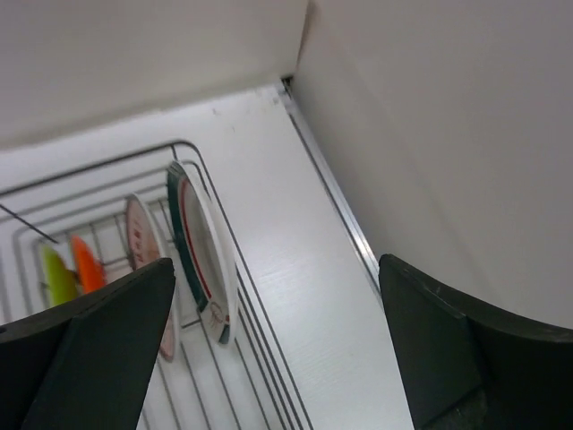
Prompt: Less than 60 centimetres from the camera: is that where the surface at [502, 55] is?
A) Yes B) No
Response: A)

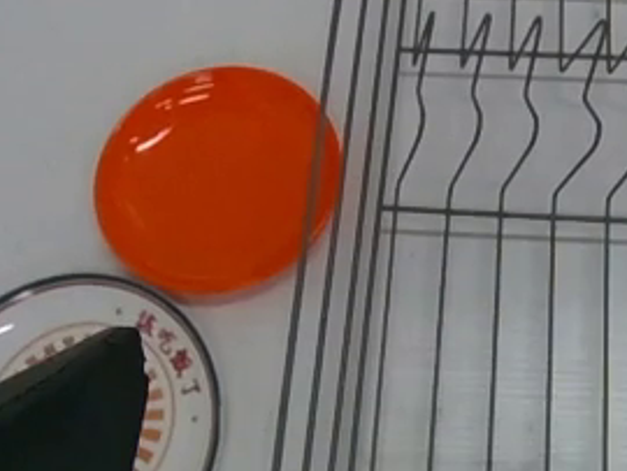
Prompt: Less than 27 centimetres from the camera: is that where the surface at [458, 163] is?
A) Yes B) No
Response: B)

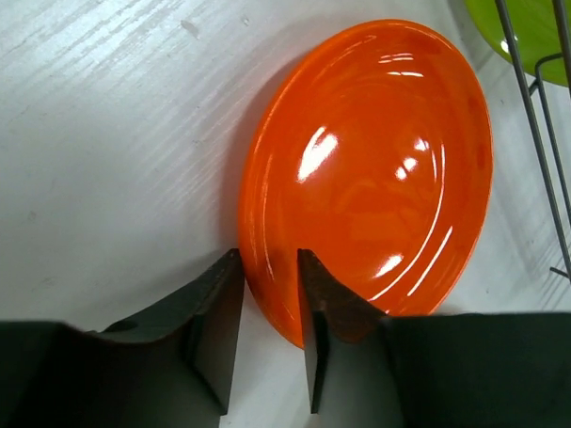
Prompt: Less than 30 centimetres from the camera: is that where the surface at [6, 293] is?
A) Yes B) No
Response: A)

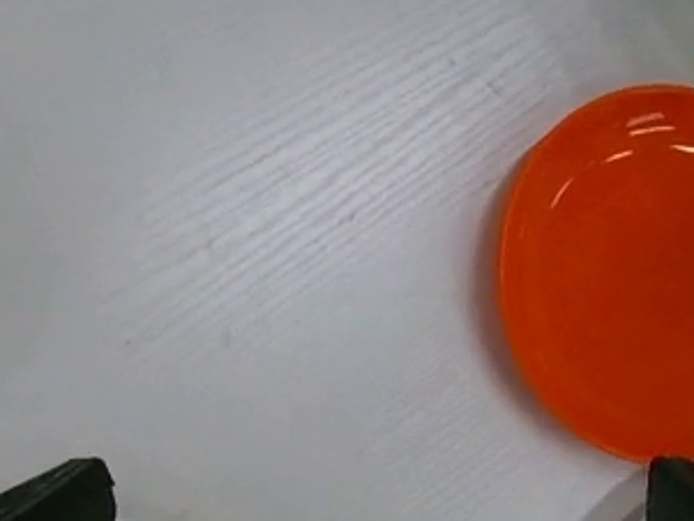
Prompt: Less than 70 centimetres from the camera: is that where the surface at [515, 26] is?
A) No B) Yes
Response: B)

